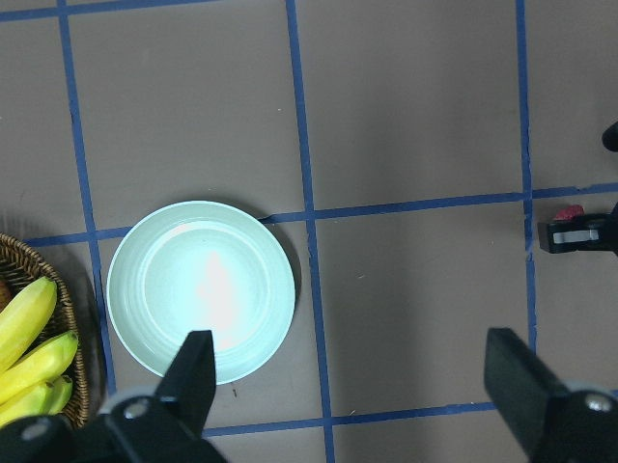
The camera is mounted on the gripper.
What's the distance to the spot at (182, 61) from the camera position, in cm? 47.3 centimetres
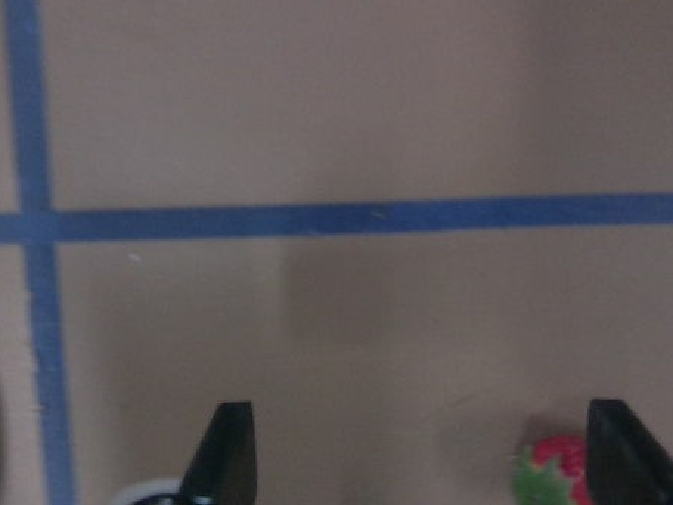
What's the distance to the spot at (604, 120) from the camera position, in cm? 20.2 centimetres
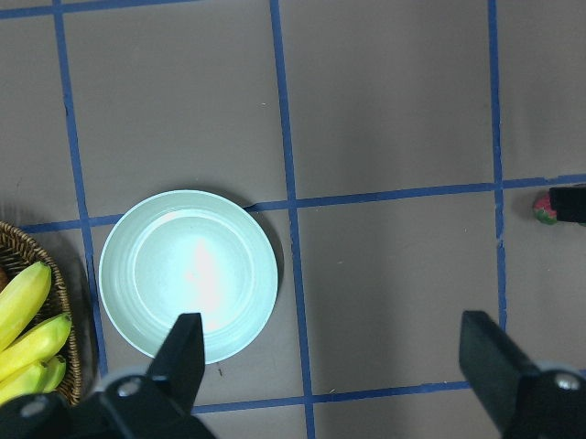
What's the distance to the spot at (156, 20) from the camera position, in cm? 46.8 centimetres
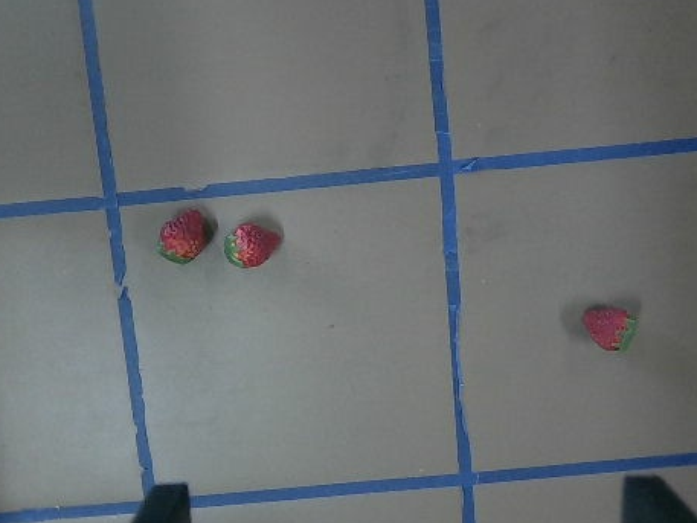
What's the distance to the spot at (272, 75) from the camera position, in cm? 49.9 centimetres
